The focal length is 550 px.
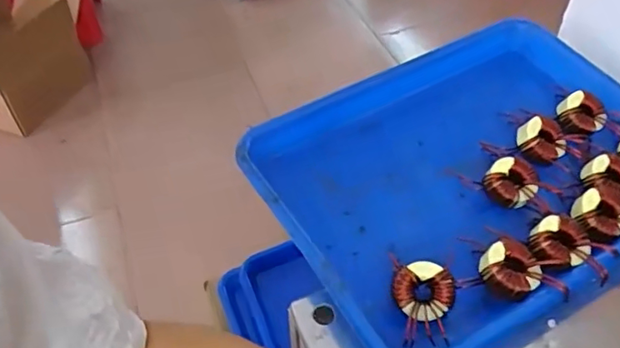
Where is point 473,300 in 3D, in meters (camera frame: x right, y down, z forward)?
(0.116, 0.090, 0.391)

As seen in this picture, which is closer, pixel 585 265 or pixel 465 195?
pixel 585 265

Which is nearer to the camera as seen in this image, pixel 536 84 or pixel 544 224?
pixel 544 224

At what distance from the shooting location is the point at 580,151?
0.47 meters

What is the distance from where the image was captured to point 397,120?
0.52 m

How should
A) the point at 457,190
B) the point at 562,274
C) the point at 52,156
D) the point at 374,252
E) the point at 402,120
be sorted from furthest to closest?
the point at 52,156, the point at 402,120, the point at 457,190, the point at 374,252, the point at 562,274

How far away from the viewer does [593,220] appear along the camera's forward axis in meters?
0.41

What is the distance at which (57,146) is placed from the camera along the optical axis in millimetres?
1901

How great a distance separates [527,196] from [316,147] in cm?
18.4

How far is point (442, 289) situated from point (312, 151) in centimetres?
18.3

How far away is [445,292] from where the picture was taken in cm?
37.5

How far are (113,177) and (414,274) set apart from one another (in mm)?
1728

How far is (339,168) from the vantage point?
19.83 inches

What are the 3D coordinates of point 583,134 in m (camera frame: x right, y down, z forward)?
(0.241, -0.035, 0.488)

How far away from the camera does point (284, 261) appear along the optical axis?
2.660ft

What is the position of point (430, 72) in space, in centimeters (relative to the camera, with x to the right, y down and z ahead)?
(11.6, -9.7, 53.2)

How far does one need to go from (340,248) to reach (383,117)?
0.15 m

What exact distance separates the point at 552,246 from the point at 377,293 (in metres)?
0.13

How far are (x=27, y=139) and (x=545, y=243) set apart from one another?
187.7cm

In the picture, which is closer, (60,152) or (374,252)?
(374,252)

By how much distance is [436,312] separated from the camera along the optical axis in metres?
0.37

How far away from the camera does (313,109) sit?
19.59 inches

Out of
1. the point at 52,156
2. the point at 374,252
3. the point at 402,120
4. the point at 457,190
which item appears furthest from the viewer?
the point at 52,156
